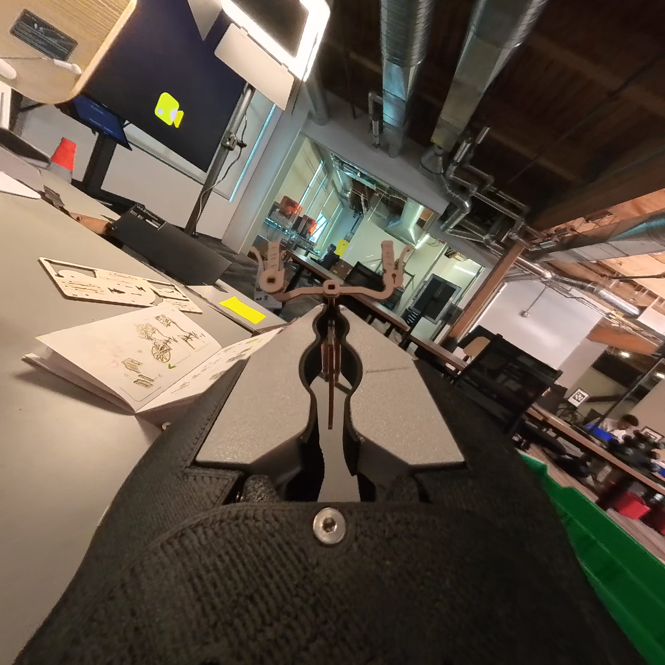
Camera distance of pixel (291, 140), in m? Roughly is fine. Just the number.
4.8
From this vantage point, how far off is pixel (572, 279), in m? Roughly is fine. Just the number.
4.9
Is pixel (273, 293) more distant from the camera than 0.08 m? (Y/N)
Y
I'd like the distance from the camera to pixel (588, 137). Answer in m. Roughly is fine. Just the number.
3.1
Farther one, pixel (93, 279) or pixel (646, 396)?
pixel (646, 396)
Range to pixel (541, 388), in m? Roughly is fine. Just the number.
1.7
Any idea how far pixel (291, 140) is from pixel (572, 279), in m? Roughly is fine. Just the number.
5.5
